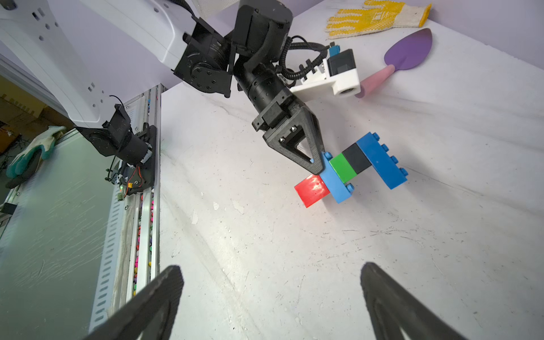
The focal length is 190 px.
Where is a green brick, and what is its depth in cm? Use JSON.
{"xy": [342, 168], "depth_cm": 24.1}
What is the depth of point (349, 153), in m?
0.237
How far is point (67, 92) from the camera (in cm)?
31.4
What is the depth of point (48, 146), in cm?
66.9
